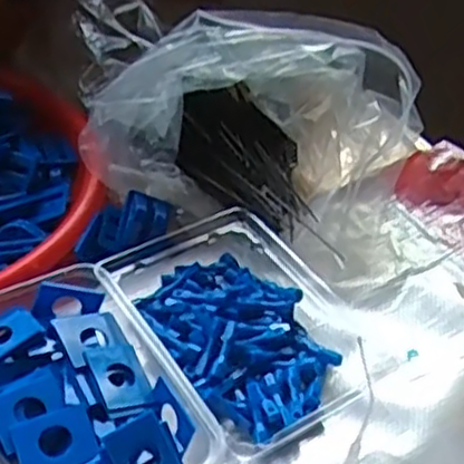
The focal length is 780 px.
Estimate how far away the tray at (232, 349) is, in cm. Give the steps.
Opposite edges: (202, 220), (334, 463)
True size ≈ 17.7 cm
Apparent size = √((334 − 202)² + (463 − 220)²) = 277 px
Distance from the camera = focal length × true size / apparent size = 780 × 17.7 / 277 = 49.8 cm
